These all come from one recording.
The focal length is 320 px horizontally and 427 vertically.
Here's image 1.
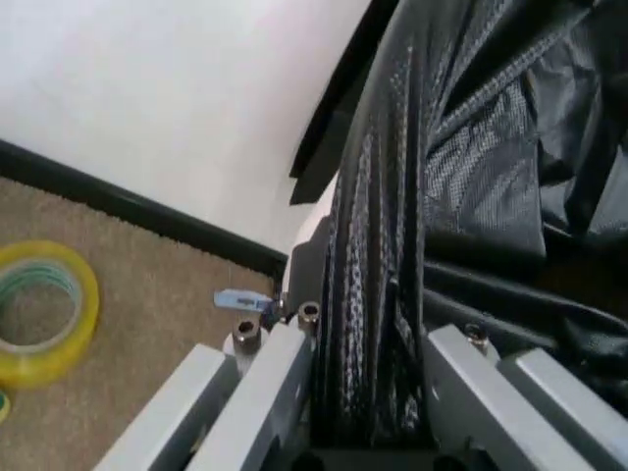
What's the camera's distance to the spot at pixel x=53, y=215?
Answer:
0.432 m
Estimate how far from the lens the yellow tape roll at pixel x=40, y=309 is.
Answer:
0.383 m
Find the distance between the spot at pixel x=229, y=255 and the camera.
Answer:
0.528 m
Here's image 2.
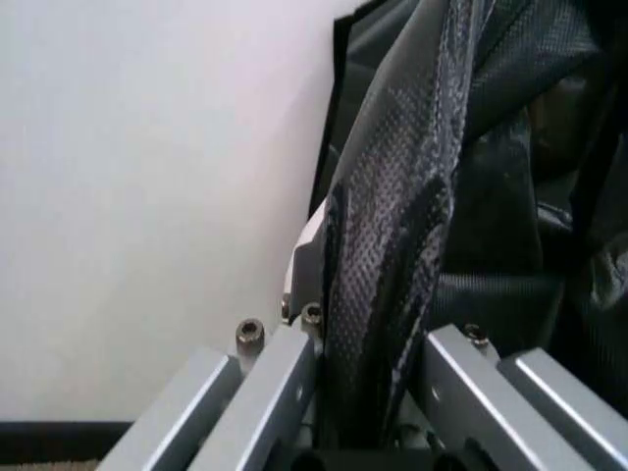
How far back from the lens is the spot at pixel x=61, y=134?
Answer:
0.292 m
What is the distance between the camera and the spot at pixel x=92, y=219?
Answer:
0.323 m
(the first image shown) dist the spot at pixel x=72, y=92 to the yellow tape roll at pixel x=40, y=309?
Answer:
0.201 m
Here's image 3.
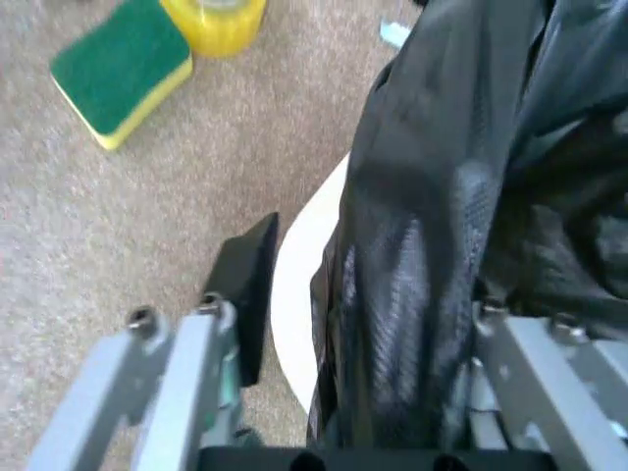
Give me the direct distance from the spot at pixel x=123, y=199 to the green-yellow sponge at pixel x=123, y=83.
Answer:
0.083 m
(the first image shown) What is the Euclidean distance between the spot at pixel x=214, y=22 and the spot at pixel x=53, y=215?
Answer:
0.318 m
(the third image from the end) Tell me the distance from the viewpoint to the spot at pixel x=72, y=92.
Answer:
0.348 m
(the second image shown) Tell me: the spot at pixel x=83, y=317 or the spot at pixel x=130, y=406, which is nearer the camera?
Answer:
The spot at pixel x=83, y=317
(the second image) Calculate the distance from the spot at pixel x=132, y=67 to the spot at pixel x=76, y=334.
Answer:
0.238 m
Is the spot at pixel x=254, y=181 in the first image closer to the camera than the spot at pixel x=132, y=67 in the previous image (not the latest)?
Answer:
Nope
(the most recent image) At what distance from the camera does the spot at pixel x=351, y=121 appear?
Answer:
0.397 m
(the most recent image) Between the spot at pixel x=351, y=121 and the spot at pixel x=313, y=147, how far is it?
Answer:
0.059 m
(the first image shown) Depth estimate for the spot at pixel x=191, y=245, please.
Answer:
0.510 m
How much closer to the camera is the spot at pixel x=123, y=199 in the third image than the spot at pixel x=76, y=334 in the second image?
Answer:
0.055 m
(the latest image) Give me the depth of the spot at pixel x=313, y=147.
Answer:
0.379 m
